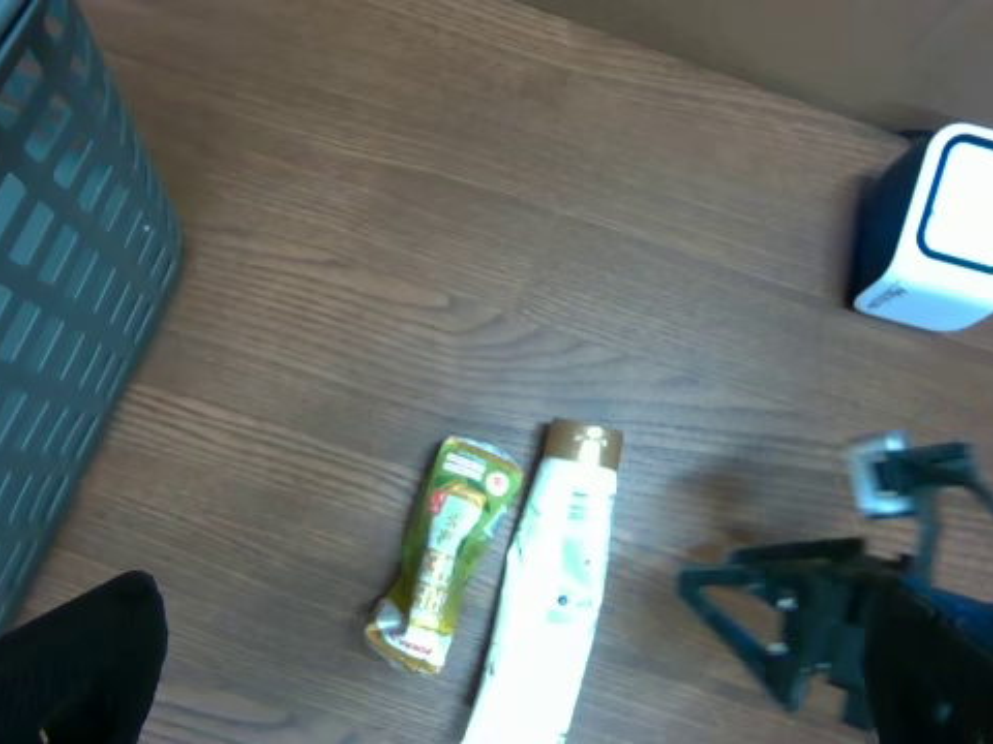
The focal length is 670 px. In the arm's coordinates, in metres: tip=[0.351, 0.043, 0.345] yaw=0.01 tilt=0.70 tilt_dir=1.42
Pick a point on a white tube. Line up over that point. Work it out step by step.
White tube: at (553, 585)
Going straight down, the gripper lands at: (428, 554)
Offset right in the image: about 0.076 m
Offset up in the image: about -0.018 m
Image right, in the arm's axes = (cos(yaw), sin(yaw)) = (cos(0.01), sin(0.01)) = (1.000, 0.010)
Image up, in the arm's axes = (-sin(yaw), cos(yaw)) = (-0.010, 1.000)
Move = offset right * image right + offset up * image up = 0.076 * (1.000, 0.010) + (-0.018) * (-0.010, 1.000) = (0.076, -0.017) m
Goal = tip + move = (0.351, 0.043) + (0.076, -0.017) = (0.427, 0.026) m
Length of the move = sqrt(0.076^2 + (-0.017)^2) = 0.078 m
Lined up before the move (within 0.02 m)? 0.078 >= 0.02, so no
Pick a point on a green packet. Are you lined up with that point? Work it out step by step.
Green packet: at (474, 478)
Going straight down, the gripper lands at: (428, 554)
Offset right in the image: about 0.026 m
Offset up in the image: about 0.045 m
Image right, in the arm's axes = (cos(yaw), sin(yaw)) = (cos(0.01), sin(0.01)) = (1.000, 0.010)
Image up, in the arm's axes = (-sin(yaw), cos(yaw)) = (-0.010, 1.000)
Move = offset right * image right + offset up * image up = 0.026 * (1.000, 0.010) + 0.045 * (-0.010, 1.000) = (0.026, 0.045) m
Goal = tip + move = (0.351, 0.043) + (0.026, 0.045) = (0.377, 0.088) m
Length of the move = sqrt(0.026^2 + 0.045^2) = 0.052 m
Lined up (within 0.02 m)? 0.052 >= 0.02, so no
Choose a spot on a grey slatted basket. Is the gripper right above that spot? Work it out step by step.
Grey slatted basket: at (11, 240)
Going straight down, the gripper lands at: (428, 554)
Offset right in the image: about -0.167 m
Offset up in the image: about 0.119 m
Image right, in the arm's axes = (cos(yaw), sin(yaw)) = (cos(0.01), sin(0.01)) = (1.000, 0.010)
Image up, in the arm's axes = (-sin(yaw), cos(yaw)) = (-0.010, 1.000)
Move = offset right * image right + offset up * image up = -0.167 * (1.000, 0.010) + 0.119 * (-0.010, 1.000) = (-0.168, 0.117) m
Goal = tip + move = (0.351, 0.043) + (-0.168, 0.117) = (0.183, 0.160) m
Length of the move = sqrt((-0.168)^2 + 0.117^2) = 0.205 m
Lined up (within 0.02 m)? 0.205 >= 0.02, so no
